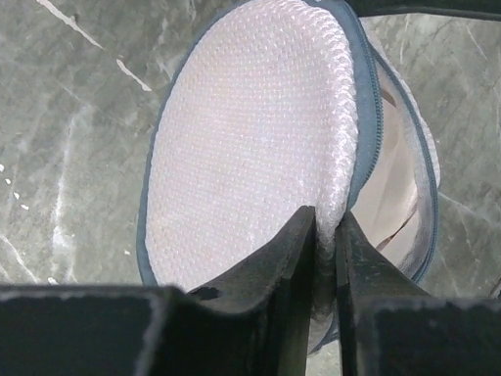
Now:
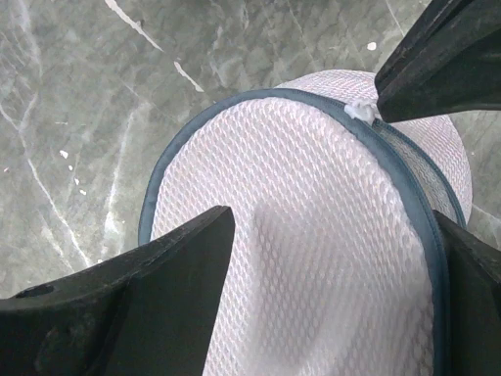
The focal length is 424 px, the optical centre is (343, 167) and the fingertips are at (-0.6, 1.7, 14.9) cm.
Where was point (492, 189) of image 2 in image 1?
[459, 176]
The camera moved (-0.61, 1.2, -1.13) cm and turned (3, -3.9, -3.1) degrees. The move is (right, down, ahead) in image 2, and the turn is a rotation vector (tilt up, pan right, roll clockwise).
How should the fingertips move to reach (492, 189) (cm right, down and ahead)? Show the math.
Same point in image 1: (459, 176)
Lens distortion: small
With the camera's turn undone = (459, 176) rotated by (-3, 3.9, 3.1) degrees = (490, 206)
Disparity in y = 206 - 189 = 17 px
Pixels from centre = 206 - 167 = 39 px
Depth = (focal length * move down - pixels from centre * move ahead) / disparity = (424 * 1.2 - 39 * (-1.13)) / 17 = (508.8 - (-44.07)) / 17 = 552.87 / 17 = 32.5 cm
Right of the camera = (x - centre x) * depth / focal length = (492 - 343) * 32.5 / 424 = 11.4 cm
Down from the camera = (y - centre y) * depth / focal length = (189 - 167) * 32.5 / 424 = 1.7 cm
From the fingertips = (right, down, depth) - fingertips = (11.4, 1.7, 32.5) - (-0.6, 1.7, 14.9) = (12.0, 0.0, 17.6) cm
Between the fingers? no
